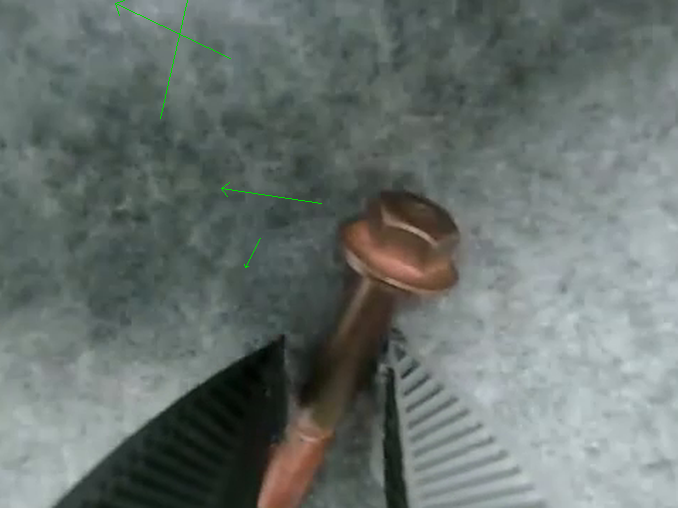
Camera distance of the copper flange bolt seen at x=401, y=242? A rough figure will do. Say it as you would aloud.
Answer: ten centimetres
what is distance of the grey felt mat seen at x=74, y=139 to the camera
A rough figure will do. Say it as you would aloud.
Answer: eleven centimetres
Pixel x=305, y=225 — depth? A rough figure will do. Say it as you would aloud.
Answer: eleven centimetres
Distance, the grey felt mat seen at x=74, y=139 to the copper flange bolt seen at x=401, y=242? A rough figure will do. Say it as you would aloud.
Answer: six centimetres
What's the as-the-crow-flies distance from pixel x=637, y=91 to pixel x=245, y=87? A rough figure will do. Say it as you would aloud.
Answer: six centimetres
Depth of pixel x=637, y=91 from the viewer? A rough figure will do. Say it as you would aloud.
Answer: ten centimetres
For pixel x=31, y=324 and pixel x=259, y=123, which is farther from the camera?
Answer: pixel x=31, y=324
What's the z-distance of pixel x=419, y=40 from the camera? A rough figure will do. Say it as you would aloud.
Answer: ten centimetres
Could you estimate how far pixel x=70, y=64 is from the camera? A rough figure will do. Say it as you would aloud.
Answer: eleven centimetres
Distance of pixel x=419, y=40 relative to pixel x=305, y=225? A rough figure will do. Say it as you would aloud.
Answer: four centimetres
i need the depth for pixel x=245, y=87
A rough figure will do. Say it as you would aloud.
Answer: ten centimetres
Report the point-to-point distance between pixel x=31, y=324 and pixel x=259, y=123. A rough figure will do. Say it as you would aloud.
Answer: seven centimetres
